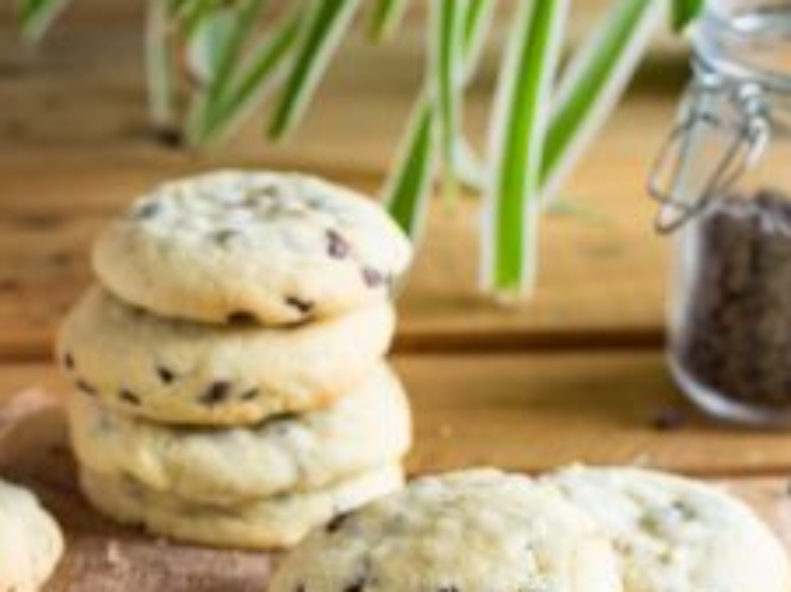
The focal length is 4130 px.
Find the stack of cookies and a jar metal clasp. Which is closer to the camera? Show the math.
Stack of cookies: at (239, 359), depth ~ 87.4 cm
Jar metal clasp: at (691, 148), depth ~ 96.4 cm
Depths: 87.4 < 96.4
Closer: stack of cookies
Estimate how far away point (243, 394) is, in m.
0.876
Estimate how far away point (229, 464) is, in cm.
88.8
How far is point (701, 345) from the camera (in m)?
0.966
